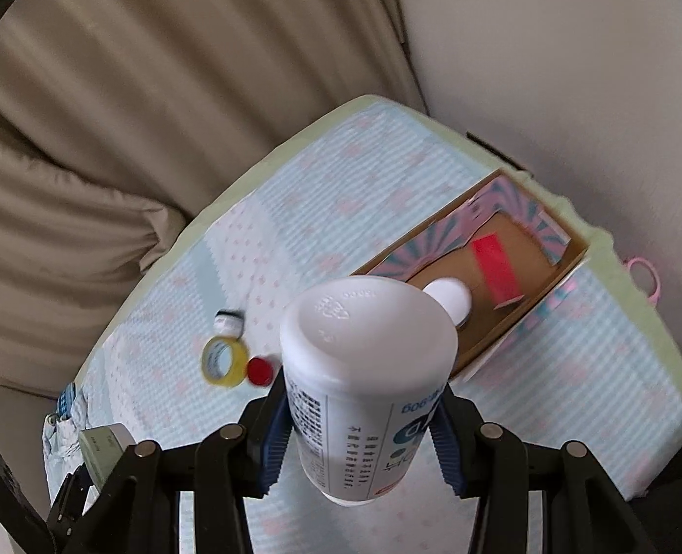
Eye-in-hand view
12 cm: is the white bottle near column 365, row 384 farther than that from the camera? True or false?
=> False
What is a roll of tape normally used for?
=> Sticking or sealing things
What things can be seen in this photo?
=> There is a white bottle, a yellow roll of tape, a small red round item, a small white container, an open cardboard box with a red item and a white round item inside, a patterned cloth and a brown curtain.
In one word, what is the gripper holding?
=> Bottle
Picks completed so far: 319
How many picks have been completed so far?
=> So far, 319 picks have been completed.
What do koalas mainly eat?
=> Eucalyptus leaves
